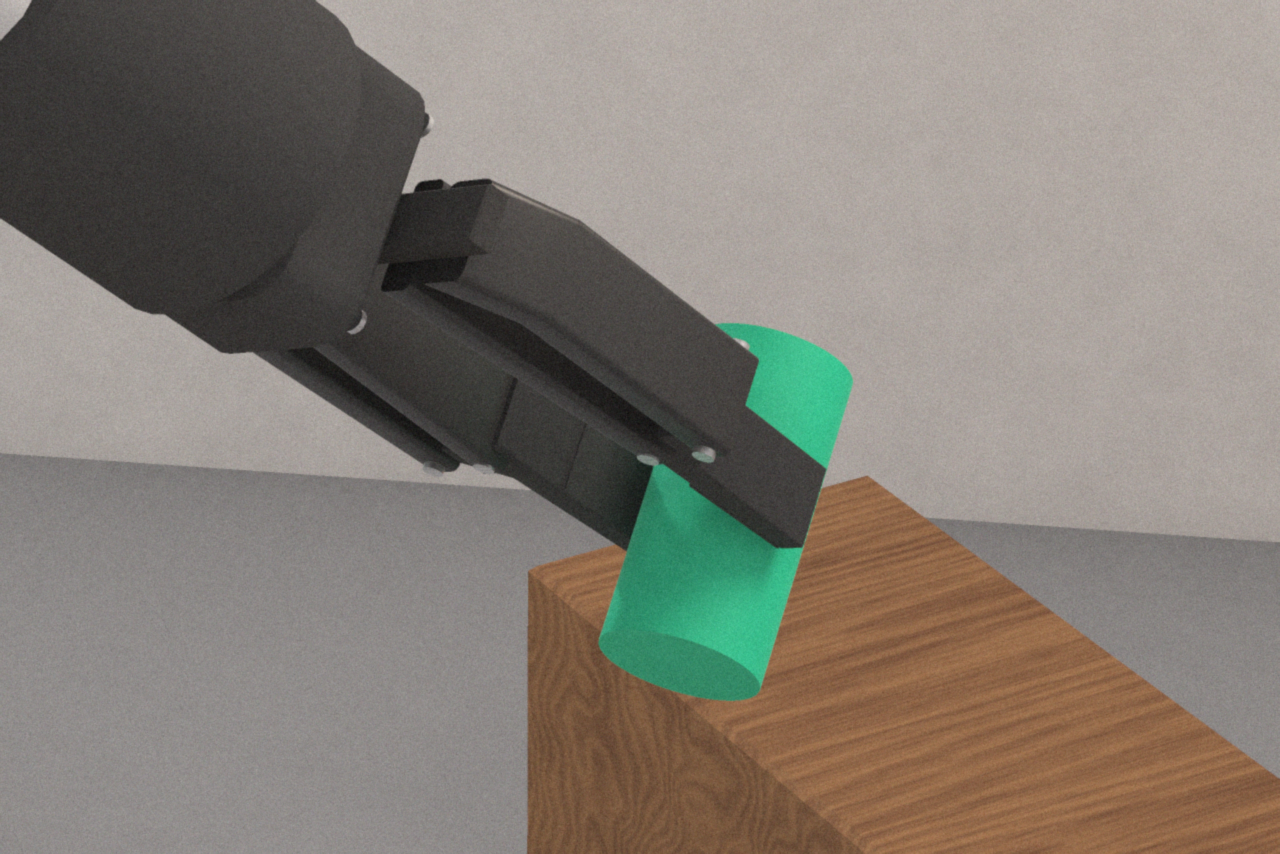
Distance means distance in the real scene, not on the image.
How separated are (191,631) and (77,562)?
0.116 meters

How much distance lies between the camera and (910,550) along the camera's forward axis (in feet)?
9.190

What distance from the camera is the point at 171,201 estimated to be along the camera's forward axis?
3.152 ft

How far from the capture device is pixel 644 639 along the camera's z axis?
107.6 cm

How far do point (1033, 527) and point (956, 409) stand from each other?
94 mm

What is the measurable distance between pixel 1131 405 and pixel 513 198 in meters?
2.309

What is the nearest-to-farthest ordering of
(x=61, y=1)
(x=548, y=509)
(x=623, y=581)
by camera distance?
(x=61, y=1) < (x=623, y=581) < (x=548, y=509)

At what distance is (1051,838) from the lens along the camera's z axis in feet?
8.342

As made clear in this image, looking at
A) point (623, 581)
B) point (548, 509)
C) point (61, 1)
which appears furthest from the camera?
point (548, 509)

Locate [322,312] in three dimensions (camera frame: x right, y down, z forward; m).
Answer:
(-0.060, -0.022, 0.991)

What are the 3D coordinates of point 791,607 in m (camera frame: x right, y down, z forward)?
(0.079, 0.094, 2.744)

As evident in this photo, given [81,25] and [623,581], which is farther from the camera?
[623,581]

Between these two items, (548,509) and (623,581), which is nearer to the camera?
(623,581)

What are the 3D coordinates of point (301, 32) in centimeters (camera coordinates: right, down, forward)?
(-6.3, -7.3, 97.5)

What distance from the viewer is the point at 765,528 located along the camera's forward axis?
3.521 ft

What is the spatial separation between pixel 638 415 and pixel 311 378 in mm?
71

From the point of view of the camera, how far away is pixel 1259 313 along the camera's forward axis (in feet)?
10.654

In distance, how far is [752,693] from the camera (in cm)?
108.8

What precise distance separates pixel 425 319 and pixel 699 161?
2193 millimetres

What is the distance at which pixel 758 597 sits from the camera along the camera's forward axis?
1078 millimetres

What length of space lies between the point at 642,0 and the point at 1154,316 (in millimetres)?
373

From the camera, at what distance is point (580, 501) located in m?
1.091
